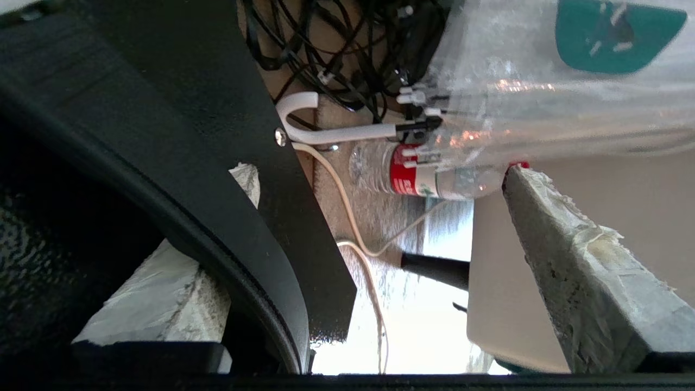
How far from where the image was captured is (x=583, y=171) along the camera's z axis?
0.454m

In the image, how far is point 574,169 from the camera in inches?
18.10
